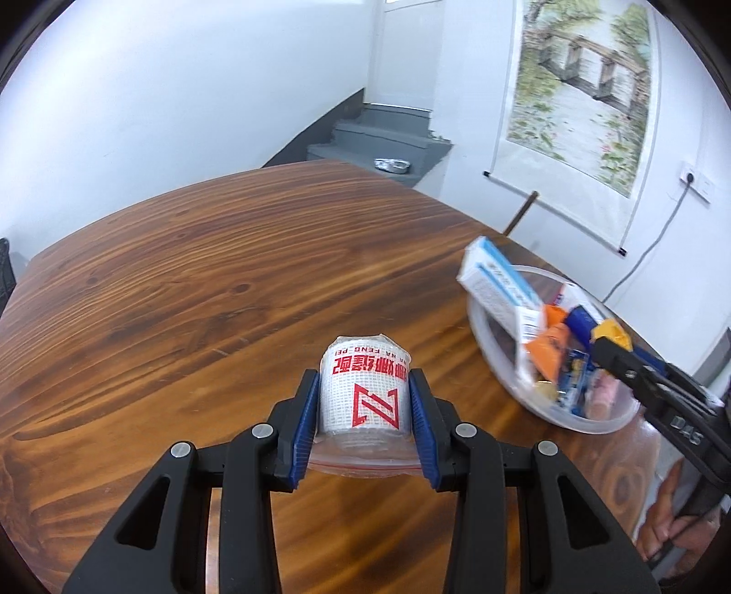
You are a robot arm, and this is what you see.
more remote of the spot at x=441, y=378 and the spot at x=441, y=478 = spot at x=441, y=378
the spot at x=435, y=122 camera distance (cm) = 133
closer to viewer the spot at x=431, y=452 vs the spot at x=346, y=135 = spot at x=431, y=452
